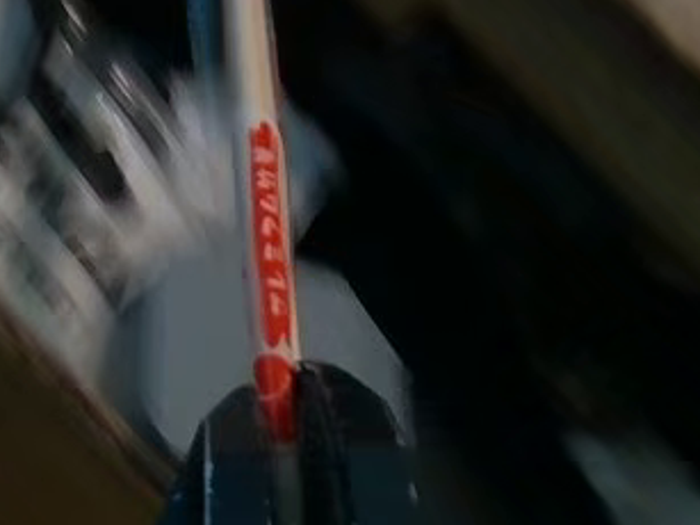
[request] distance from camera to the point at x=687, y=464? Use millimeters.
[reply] The camera is 263 mm from the point at x=687, y=464.
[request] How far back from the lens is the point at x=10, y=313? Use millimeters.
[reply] Maybe 95 mm.
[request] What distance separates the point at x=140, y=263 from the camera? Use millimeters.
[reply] It's roughly 161 mm from the lens.
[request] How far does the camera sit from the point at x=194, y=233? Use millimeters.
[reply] Around 170 mm.
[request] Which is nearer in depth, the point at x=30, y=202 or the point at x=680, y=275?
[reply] I'd say the point at x=30, y=202.
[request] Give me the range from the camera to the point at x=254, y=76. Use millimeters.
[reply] I'd say 120 mm.
